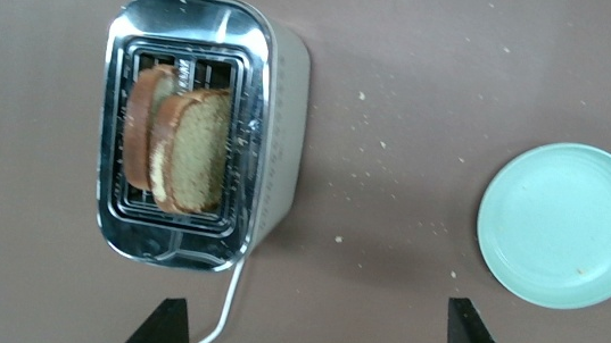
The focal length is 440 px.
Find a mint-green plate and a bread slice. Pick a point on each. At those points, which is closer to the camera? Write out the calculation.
Mint-green plate: pixel (564, 218), depth ≈ 52.8 cm
Bread slice: pixel (190, 130), depth ≈ 36.0 cm
Compare the depths: 36.0 < 52.8
Answer: bread slice
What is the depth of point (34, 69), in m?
0.585
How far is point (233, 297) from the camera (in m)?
0.588
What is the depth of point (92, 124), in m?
0.585
